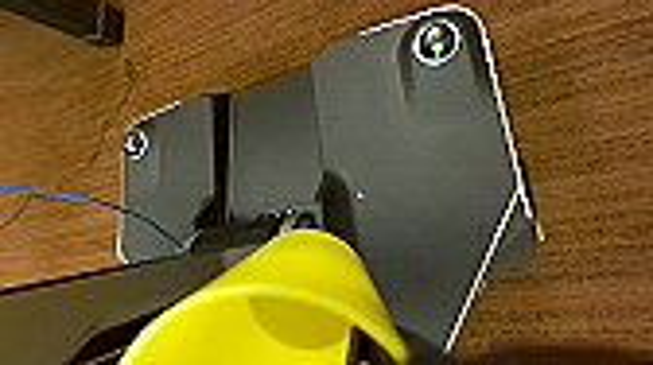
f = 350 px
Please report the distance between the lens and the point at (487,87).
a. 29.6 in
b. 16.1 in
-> b
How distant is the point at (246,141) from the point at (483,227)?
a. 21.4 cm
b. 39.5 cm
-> b
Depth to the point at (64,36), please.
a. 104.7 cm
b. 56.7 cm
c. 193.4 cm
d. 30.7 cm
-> a
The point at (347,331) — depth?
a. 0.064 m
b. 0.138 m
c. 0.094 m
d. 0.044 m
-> b
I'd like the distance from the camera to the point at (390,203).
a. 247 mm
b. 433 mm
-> b
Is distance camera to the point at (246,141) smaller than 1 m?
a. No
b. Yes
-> b
